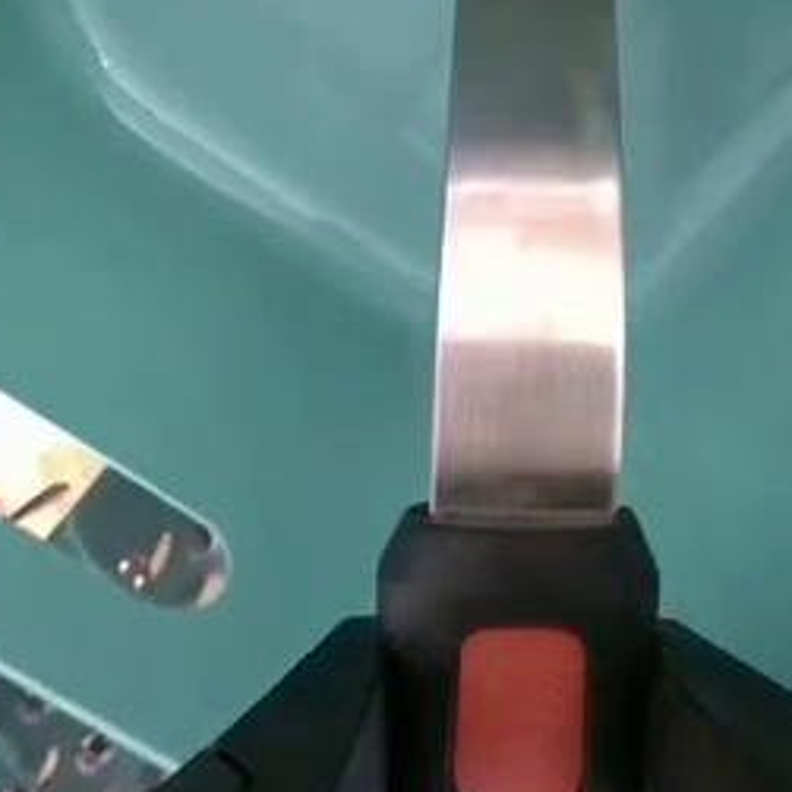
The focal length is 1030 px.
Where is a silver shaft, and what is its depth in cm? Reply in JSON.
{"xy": [531, 276], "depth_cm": 9.8}
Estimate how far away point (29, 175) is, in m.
0.191
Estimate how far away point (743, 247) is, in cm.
17.8
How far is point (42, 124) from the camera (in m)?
0.196
